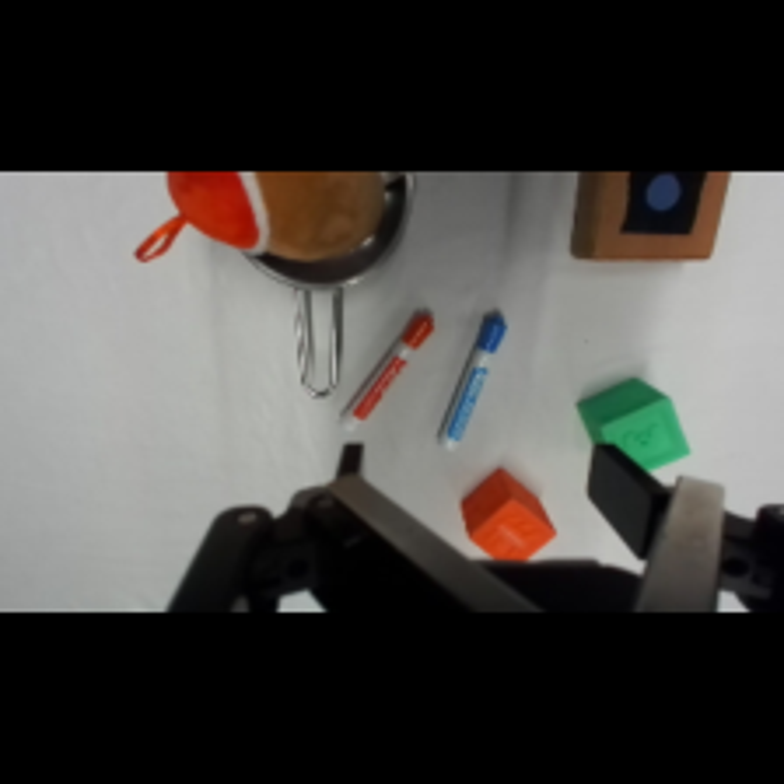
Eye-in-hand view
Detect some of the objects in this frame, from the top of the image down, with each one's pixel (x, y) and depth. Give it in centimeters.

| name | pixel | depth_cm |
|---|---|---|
| brown wooden box | [603, 201] | 29.0 |
| brown plush toy | [292, 215] | 25.4 |
| metal pan | [337, 274] | 30.5 |
| red marker | [418, 330] | 34.6 |
| blue marker | [491, 334] | 34.5 |
| green block | [635, 418] | 33.6 |
| orange block | [505, 519] | 36.4 |

